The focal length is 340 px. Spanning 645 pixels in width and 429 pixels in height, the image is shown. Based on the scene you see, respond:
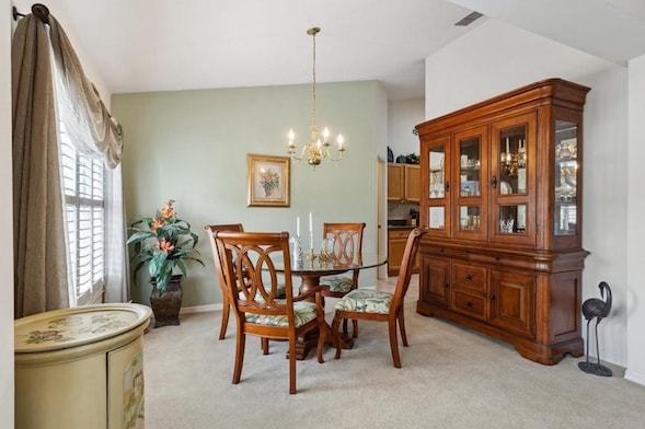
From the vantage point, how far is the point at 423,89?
17.9 feet

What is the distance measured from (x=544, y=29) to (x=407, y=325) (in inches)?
107

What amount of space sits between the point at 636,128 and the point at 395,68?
112 inches

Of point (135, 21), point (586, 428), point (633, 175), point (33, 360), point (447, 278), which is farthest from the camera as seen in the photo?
point (447, 278)

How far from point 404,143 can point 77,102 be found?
18.8 ft

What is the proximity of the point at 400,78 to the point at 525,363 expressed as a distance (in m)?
3.90

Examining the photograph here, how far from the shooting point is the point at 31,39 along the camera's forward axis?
1.60 m

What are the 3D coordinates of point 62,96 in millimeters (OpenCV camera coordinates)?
(-1498, -680, 2030)

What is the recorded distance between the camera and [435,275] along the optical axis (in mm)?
3606

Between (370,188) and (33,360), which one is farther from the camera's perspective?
(370,188)

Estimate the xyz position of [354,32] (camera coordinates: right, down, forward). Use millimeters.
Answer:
(315, -1786, 3355)

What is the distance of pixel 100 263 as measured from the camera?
130 inches

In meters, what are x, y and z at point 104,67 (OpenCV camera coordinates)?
(-2.05, -1.39, 3.30)

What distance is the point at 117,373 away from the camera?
1208 millimetres

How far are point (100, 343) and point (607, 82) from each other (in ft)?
11.8

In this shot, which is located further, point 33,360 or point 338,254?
point 338,254

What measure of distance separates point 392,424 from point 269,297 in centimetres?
103

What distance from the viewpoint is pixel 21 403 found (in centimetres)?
108

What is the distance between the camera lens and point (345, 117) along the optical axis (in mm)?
4650

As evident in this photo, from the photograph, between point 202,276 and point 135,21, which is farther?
point 202,276

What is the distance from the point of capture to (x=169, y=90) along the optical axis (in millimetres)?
4029

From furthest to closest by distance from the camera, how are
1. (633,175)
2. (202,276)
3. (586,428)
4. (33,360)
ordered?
1. (202,276)
2. (633,175)
3. (586,428)
4. (33,360)

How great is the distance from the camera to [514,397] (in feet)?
6.84
